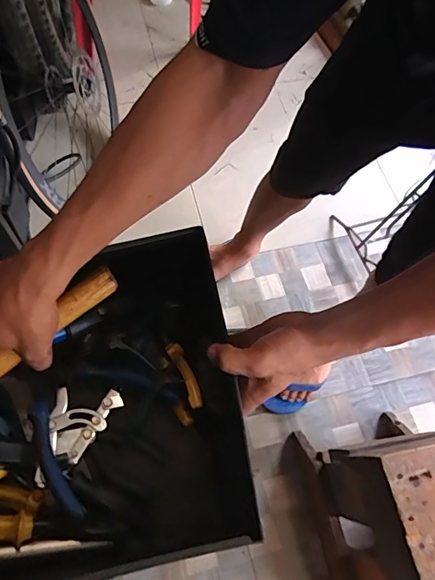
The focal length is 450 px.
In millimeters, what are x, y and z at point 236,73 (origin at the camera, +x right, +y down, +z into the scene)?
(14, -169, 330)

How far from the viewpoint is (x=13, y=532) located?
0.423 m

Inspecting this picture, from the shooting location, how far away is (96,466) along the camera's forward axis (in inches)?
19.51

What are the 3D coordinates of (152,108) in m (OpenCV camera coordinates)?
(-0.053, -0.146, 0.337)

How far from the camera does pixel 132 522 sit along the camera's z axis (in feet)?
1.536

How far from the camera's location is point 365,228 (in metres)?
1.291

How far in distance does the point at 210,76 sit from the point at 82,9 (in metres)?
1.017

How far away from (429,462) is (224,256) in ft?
2.005

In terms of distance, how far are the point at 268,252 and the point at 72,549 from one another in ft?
3.012

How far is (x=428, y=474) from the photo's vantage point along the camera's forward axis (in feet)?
2.398

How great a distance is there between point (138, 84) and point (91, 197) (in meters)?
1.231

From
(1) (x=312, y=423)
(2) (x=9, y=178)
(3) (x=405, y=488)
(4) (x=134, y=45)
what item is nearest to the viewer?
(3) (x=405, y=488)

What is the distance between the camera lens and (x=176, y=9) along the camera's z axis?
1.522 m

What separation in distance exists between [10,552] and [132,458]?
13.9cm

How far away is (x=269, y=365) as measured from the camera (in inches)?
17.01

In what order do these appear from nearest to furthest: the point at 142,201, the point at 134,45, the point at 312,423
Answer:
the point at 142,201 < the point at 312,423 < the point at 134,45

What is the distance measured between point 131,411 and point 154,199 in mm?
264

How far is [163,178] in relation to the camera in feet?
1.193

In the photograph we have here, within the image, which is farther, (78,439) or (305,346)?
(78,439)

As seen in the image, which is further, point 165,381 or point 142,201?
point 165,381

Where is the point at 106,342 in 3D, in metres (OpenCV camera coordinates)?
(-0.136, 0.060, 0.535)

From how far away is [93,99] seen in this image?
985 millimetres

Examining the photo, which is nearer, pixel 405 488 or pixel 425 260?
pixel 425 260
